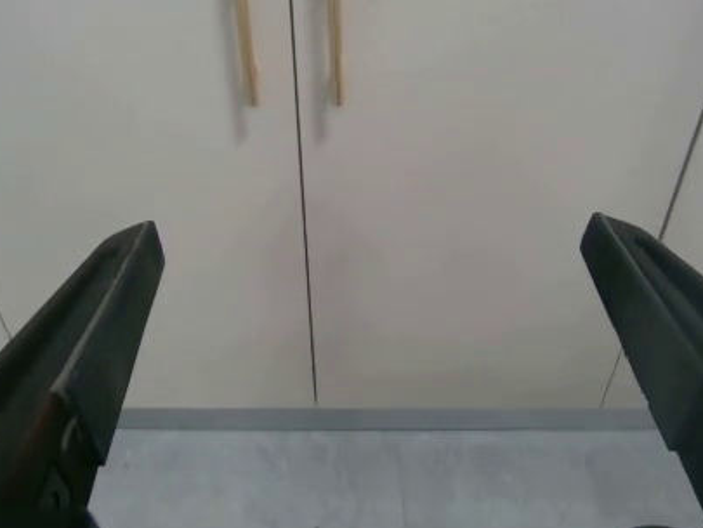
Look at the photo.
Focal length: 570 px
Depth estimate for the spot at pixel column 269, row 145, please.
57 cm
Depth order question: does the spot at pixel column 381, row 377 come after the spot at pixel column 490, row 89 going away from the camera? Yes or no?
yes
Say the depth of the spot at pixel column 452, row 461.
84 cm
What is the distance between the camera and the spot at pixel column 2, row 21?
50 cm
